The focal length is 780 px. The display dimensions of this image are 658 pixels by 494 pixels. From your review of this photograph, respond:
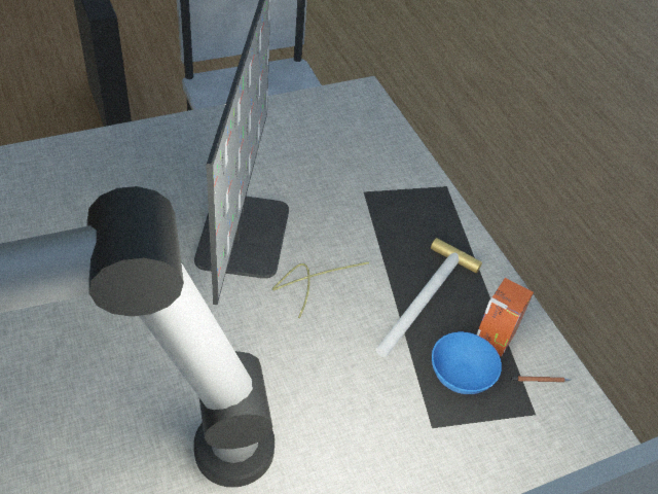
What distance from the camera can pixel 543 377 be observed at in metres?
1.475

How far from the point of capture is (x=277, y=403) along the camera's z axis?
140.4 cm

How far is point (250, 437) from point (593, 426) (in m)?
0.646

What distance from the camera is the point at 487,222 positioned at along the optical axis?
2.905 m

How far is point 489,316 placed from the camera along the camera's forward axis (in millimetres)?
1457

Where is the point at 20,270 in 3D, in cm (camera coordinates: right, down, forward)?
(-34.0, 2.6, 87.2)

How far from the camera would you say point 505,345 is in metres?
1.483

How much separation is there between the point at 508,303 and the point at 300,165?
0.631 meters

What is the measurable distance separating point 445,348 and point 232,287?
437 millimetres

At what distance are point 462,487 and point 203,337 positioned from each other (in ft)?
1.881

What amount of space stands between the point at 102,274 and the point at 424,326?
2.707ft

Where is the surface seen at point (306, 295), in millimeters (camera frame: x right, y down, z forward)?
(-44, 98, 1566)

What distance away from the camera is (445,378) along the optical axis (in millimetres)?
1461

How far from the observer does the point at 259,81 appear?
5.091 ft

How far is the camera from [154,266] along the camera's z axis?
33.89 inches

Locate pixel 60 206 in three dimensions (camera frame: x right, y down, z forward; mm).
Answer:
(-571, -86, 1679)

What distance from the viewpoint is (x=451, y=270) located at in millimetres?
1627
